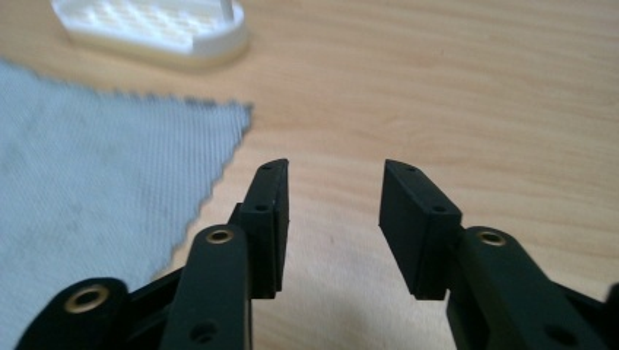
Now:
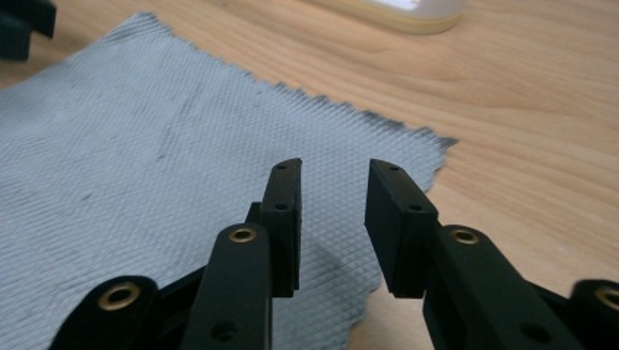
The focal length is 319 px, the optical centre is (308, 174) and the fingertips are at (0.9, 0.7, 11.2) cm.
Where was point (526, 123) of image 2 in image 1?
[284, 141]
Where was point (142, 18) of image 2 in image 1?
out of view
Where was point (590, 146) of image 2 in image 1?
[333, 153]
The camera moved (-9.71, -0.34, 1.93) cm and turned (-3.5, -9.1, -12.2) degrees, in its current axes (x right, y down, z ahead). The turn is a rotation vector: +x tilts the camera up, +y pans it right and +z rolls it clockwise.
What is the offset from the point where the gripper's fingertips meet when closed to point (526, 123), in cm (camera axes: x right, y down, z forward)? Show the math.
In image 1: (284, 141)
Lens distortion: small
With the camera's turn undone = (284, 141) rotated by (3.5, 9.1, 12.2) degrees = (344, 122)
Shift in x = 344 − 526 = -182 px
Pixels from centre = 344 − 308 = 36 px
Depth = (focal length × move right − pixels from centre × move ahead) ÷ shift = (319 × (-9.71) − 36 × 1.93) ÷ (-182) = (-3097.49 − 69.48) ÷ (-182) = -3166.97 ÷ (-182) = 17.4 cm
Right of the camera = (x − centre x) × depth ÷ focal length = (526 − 308) × 17.4 ÷ 319 = 11.9 cm
Down from the camera = (y − centre y) × depth ÷ focal length = (123 − 174) × 17.4 ÷ 319 = -2.8 cm
Offset = (right, down, depth) − fingertips = (11.9, -2.8, 17.4) − (0.9, 0.7, 11.2) = (11.0, -3.5, 6.2) cm
Would closing now pinch that exact spot? no
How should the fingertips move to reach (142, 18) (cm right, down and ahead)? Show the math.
In image 1: out of view, so can't triangulate
Estimated depth ≈ 22.2 cm
Right of the camera ≈ -11.7 cm
Down from the camera ≈ -11.1 cm
Offset = (right, down, depth) − fingertips = (-11.7, -11.1, 22.2) − (0.9, 0.7, 11.2) = (-12.6, -11.8, 11.0) cm
Would closing now pinch that exact spot? no
